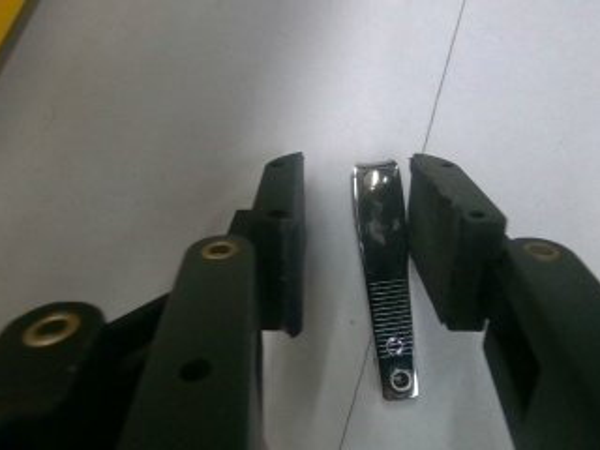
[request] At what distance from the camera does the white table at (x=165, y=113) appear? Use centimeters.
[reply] 11.4cm
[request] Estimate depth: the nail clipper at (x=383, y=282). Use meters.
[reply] 0.098m
